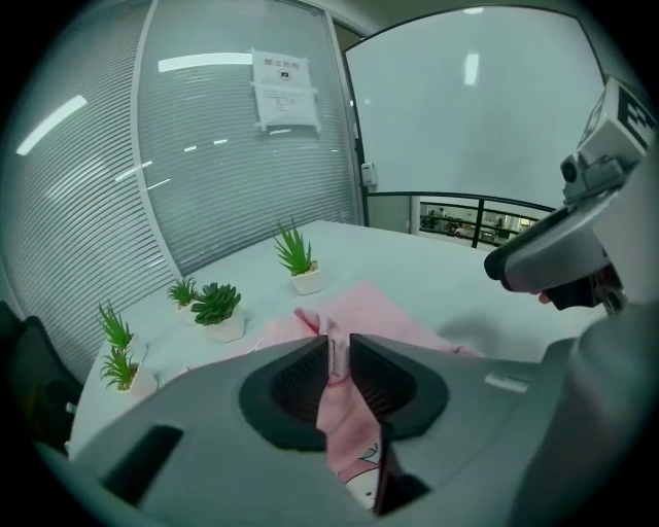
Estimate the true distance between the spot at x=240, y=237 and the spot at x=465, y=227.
2.350 m.
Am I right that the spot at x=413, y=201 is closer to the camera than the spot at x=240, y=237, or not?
No.
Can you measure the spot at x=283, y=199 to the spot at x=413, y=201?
1.502 m.
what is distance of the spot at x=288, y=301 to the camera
0.265 m.
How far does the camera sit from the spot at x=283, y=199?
0.722 m.
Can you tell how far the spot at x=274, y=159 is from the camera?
0.629 m.
